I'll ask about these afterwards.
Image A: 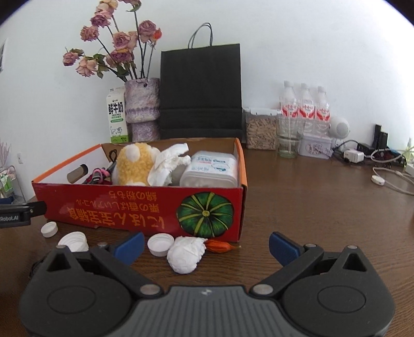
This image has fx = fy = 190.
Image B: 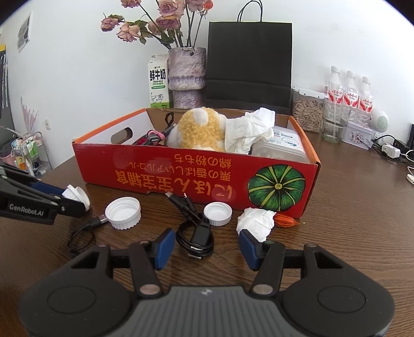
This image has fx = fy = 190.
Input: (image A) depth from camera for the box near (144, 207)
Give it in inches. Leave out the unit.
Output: 7.9
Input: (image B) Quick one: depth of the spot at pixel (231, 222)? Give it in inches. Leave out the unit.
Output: 8.0
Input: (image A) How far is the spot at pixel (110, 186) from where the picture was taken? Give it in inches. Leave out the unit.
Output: 7.6
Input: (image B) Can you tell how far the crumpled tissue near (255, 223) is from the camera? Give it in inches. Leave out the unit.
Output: 6.9
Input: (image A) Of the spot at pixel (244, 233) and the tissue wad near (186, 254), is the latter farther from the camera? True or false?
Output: false
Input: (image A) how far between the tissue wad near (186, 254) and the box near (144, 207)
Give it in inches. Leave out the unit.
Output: 2.7
